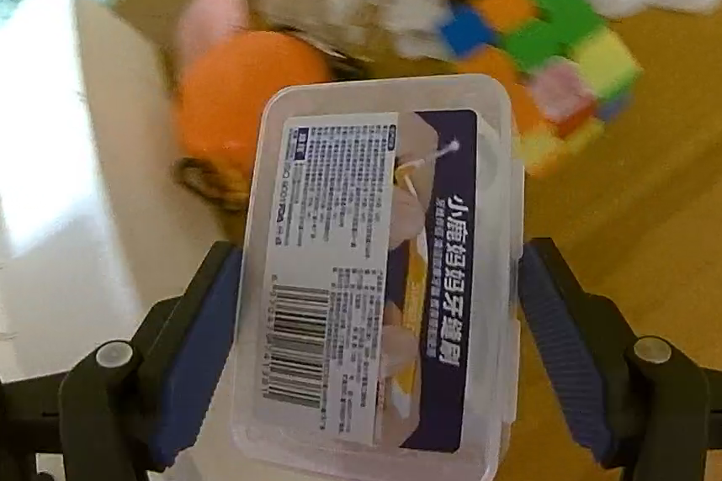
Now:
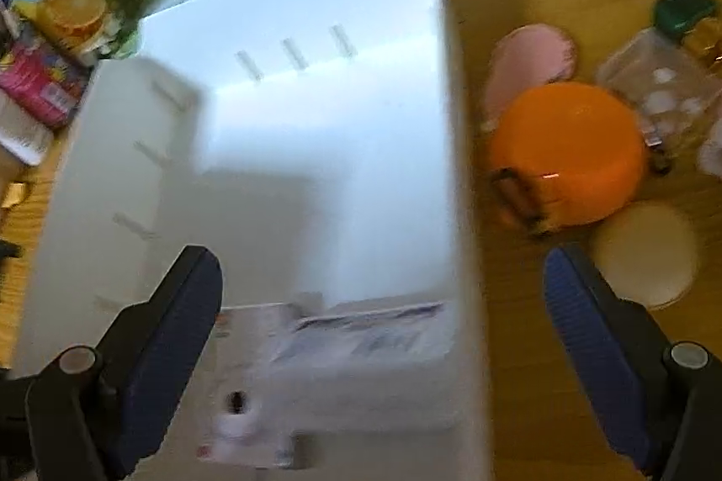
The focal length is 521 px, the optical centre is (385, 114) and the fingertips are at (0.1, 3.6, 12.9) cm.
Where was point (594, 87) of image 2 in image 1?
[259, 30]
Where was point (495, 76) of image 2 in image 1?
[185, 56]
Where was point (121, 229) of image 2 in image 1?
out of view
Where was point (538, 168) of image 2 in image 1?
[209, 145]
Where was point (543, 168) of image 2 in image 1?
[214, 143]
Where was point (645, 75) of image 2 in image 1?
out of view
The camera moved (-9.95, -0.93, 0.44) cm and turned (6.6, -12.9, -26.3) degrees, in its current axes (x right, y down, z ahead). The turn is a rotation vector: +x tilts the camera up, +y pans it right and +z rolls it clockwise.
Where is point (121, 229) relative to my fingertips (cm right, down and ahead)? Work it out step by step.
Same point in image 1: out of view, so can't triangulate
Depth ≈ 31.4 cm
Right of the camera ≈ -17.9 cm
Down from the camera ≈ 7.7 cm
From the fingertips = (right, down, depth) − fingertips = (-17.9, 7.7, 31.4) − (0.1, 3.6, 12.9) = (-18.0, 4.1, 18.5) cm
If I closed now, would that point be between the fingertips? no
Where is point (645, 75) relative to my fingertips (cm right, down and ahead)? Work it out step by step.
Same point in image 1: out of view, so can't triangulate
Depth ≈ 26.9 cm
Right of the camera ≈ 14.7 cm
Down from the camera ≈ -2.3 cm
From the fingertips = (right, down, depth) − fingertips = (14.7, -2.3, 26.9) − (0.1, 3.6, 12.9) = (14.6, -5.9, 14.0) cm
If I closed now, would that point be between the fingertips? no
